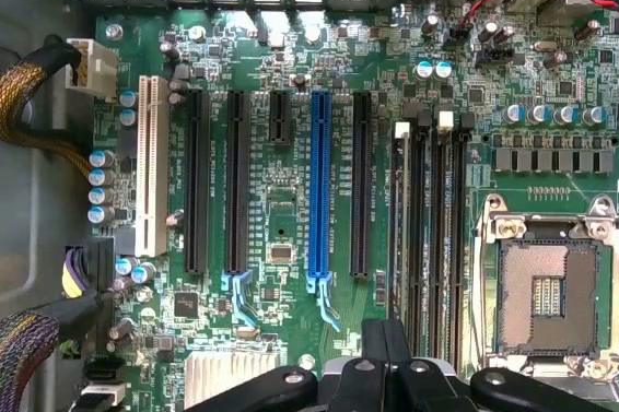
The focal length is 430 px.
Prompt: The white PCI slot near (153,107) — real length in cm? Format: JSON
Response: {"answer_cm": 8.5}

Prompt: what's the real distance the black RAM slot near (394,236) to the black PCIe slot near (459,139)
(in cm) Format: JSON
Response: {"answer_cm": 5.8}

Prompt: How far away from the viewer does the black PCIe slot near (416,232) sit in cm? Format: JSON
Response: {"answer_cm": 21.8}

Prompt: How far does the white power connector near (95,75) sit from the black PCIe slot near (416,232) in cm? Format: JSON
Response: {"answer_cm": 17.1}

